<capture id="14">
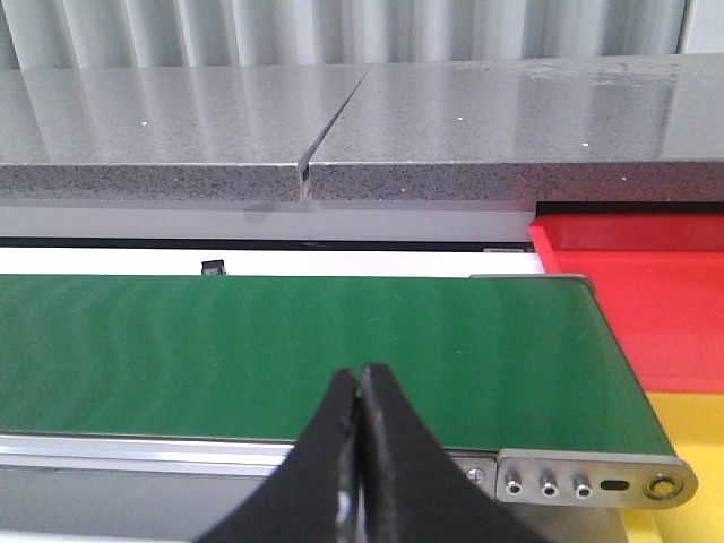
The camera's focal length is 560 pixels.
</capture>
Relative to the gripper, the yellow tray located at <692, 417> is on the right.
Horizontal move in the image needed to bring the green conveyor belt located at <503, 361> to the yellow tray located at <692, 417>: right.
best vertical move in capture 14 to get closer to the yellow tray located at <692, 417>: down
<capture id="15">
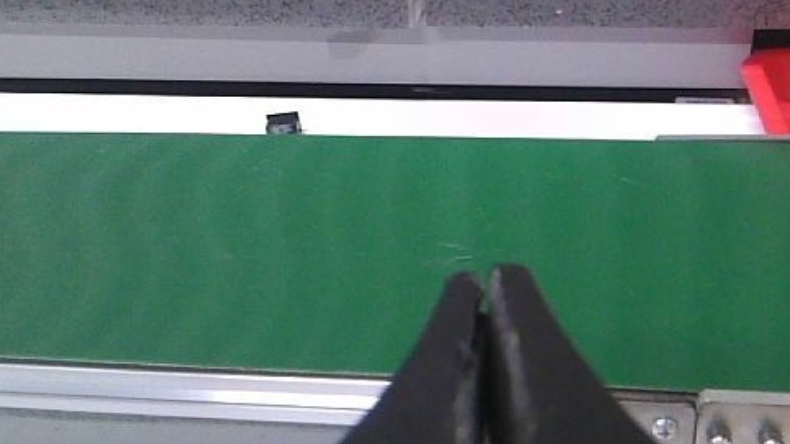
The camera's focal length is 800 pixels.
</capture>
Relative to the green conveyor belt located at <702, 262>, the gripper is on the left.
